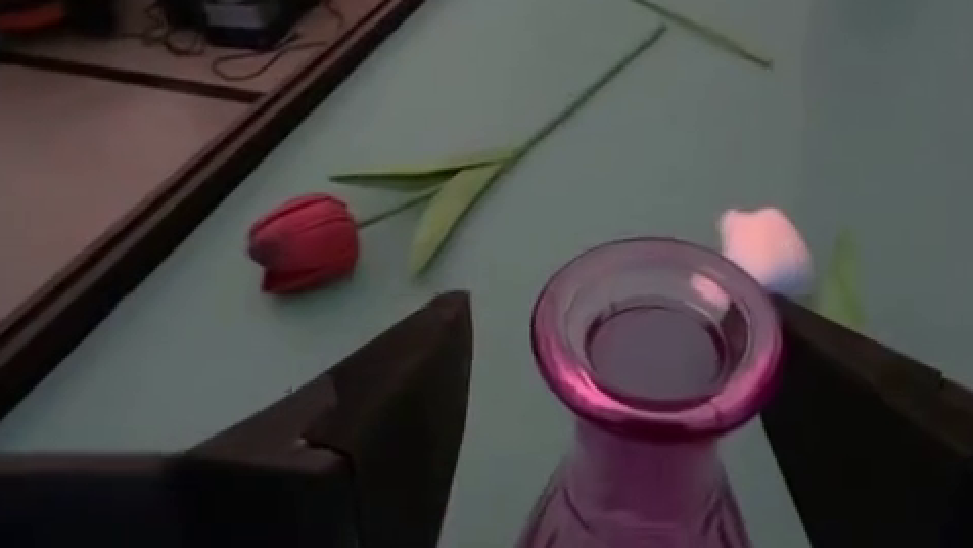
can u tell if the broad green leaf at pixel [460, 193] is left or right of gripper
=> Left
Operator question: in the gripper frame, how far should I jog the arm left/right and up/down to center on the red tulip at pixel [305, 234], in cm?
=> Left 11.5 centimetres, down 4.7 centimetres
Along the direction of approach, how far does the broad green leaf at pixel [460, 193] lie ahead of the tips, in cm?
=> 21.5 centimetres
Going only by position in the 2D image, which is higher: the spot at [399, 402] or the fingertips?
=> The fingertips
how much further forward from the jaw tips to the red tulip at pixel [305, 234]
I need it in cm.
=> 15.7 centimetres
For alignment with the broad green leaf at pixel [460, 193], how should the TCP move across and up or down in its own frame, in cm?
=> Left 5.9 centimetres, down 4.8 centimetres
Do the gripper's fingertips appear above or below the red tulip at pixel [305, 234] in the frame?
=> Below
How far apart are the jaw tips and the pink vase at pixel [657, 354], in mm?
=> 18 millimetres
